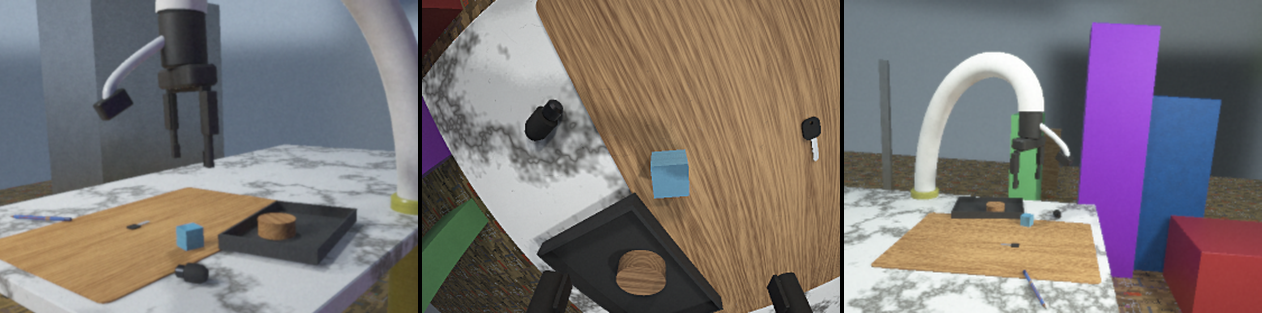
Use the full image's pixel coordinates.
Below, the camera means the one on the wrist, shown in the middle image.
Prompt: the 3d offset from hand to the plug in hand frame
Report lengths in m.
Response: 0.097 to the left / 0.056 up / 0.100 forward

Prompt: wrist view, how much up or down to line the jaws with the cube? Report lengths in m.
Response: 0.014 up

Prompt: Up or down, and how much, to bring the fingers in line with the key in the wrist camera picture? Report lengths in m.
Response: 0.046 up

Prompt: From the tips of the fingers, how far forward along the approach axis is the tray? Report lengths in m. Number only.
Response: 0.118

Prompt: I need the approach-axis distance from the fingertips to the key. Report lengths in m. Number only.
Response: 0.112

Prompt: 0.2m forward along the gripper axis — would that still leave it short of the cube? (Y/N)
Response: N

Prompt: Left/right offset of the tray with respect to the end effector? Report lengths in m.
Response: 0.066 to the left

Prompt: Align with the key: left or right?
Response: right

